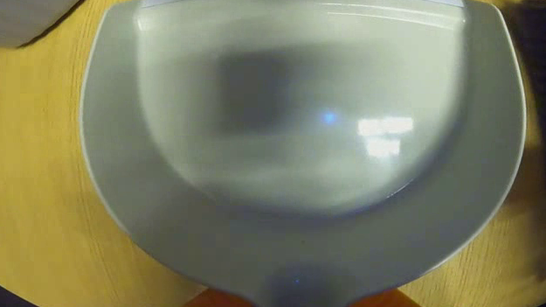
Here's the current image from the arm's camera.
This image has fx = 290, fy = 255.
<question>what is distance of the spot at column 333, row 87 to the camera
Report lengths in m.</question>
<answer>~0.13 m.</answer>
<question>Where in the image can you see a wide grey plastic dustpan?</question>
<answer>column 300, row 121</answer>
